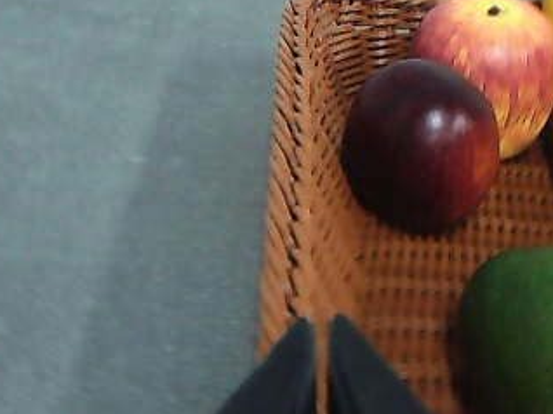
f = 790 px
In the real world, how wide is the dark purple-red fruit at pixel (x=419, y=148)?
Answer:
Around 6.1 cm
